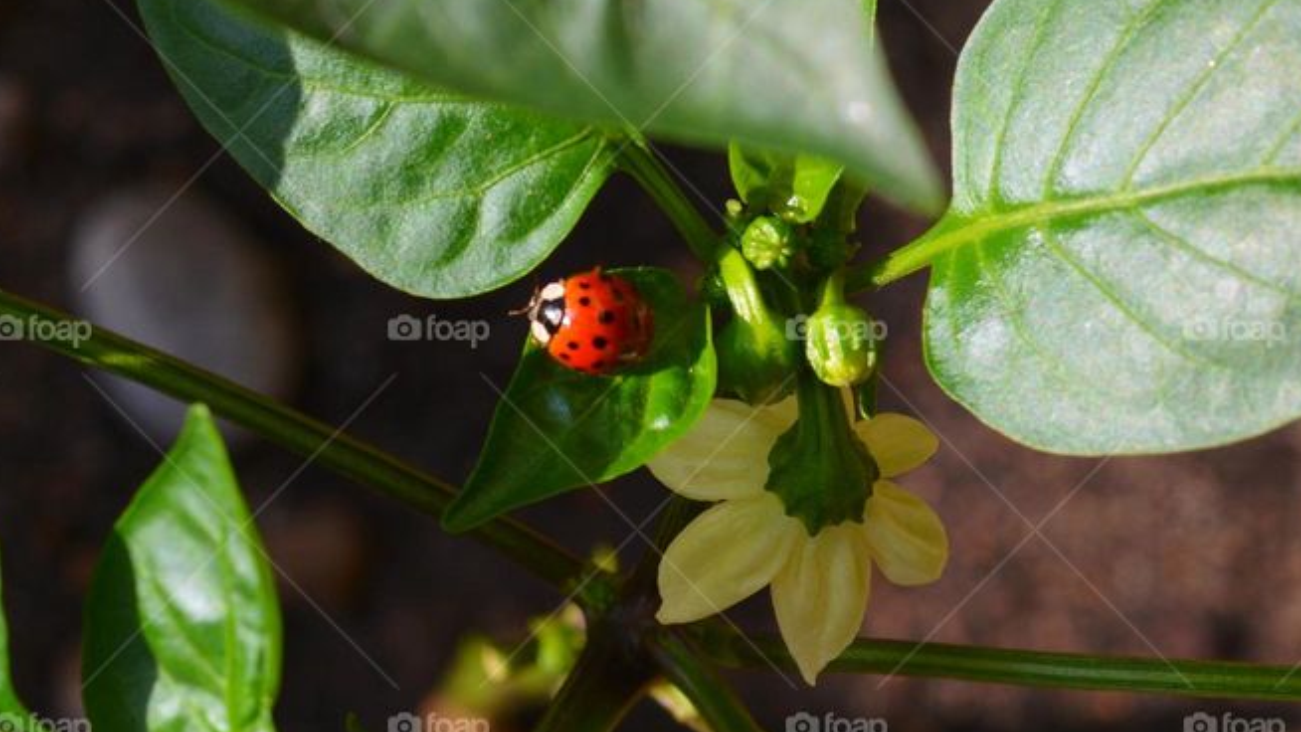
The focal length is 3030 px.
Measured from the camera, the green leaf seen at (x=374, y=148) is 0.18 meters away.
